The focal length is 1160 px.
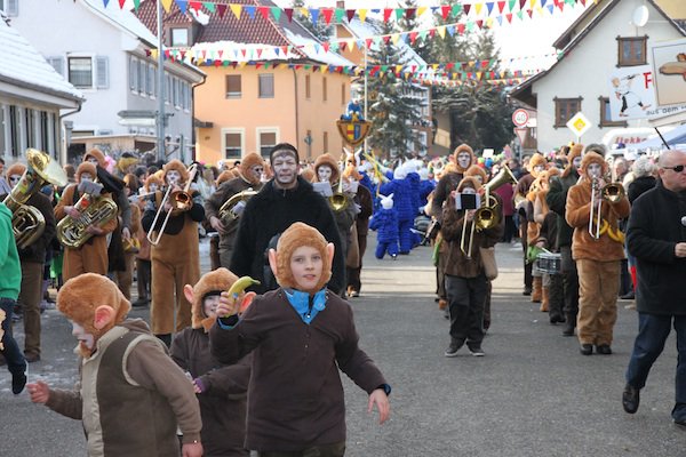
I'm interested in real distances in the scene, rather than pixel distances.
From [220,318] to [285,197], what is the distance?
3127 mm

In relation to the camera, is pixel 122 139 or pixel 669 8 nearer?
pixel 122 139

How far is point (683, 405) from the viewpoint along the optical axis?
7602mm

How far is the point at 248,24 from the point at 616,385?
56767 millimetres

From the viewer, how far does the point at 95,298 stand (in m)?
4.59

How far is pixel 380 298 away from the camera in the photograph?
1539cm

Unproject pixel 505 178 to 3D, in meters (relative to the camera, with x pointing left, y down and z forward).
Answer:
(-1.61, -0.49, 11.42)

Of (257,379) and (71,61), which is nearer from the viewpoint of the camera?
(257,379)

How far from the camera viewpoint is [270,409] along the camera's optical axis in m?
4.73

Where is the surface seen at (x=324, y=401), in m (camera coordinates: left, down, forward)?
(0.08, 0.71, 4.73)

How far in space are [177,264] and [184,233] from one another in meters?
0.31

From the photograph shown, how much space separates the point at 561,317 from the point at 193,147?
4522cm

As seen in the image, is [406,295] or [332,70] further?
[332,70]

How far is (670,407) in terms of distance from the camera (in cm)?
830

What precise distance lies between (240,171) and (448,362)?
2.89m

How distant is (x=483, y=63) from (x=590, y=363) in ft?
109

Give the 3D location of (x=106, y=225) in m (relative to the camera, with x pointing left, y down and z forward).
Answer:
(2.37, -0.03, 11.62)

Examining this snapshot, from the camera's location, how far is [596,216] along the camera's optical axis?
10.5 meters

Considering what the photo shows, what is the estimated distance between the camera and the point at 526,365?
33.2 ft

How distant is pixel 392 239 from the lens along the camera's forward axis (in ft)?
73.3

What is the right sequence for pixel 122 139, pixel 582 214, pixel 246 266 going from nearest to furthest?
pixel 246 266, pixel 582 214, pixel 122 139

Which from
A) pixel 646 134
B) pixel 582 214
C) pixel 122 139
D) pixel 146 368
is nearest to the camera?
pixel 146 368

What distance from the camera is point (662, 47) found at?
12.5 metres
